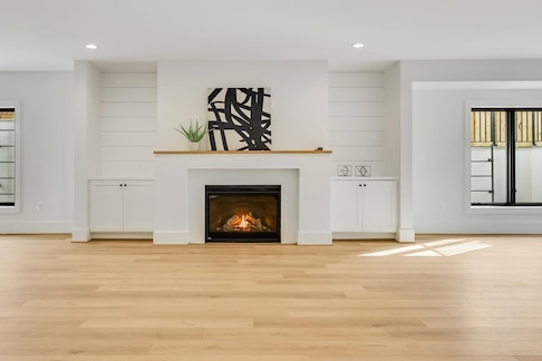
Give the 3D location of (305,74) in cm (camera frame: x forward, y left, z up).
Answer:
(598, -47, 149)

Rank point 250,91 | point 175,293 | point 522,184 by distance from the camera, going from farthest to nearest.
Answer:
point 522,184 → point 250,91 → point 175,293

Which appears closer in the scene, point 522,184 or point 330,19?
point 330,19

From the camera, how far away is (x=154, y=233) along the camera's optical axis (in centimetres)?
567

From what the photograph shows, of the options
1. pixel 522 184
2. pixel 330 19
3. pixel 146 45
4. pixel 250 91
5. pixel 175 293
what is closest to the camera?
pixel 175 293

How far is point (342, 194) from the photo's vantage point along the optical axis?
240 inches

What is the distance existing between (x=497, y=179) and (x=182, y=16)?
567 cm

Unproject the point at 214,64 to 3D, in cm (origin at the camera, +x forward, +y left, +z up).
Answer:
(592, 80, 164)

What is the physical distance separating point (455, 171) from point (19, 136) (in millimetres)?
6782

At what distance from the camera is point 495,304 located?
131 inches

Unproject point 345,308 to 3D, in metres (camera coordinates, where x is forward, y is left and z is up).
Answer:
(3.17, -0.53, -0.92)

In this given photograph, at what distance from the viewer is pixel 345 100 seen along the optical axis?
6667 millimetres

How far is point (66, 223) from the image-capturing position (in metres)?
6.48

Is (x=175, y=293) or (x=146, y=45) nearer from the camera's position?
(x=175, y=293)

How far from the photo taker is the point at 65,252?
505cm

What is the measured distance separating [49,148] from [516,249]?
21.9 ft

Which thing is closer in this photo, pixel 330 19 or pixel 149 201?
pixel 330 19

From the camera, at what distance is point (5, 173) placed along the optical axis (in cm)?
655

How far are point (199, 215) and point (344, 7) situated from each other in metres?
3.24

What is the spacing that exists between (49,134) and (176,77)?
2.31m

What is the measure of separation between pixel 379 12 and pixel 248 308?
2.92 metres

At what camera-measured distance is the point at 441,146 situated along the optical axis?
267 inches

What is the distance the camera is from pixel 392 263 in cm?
471
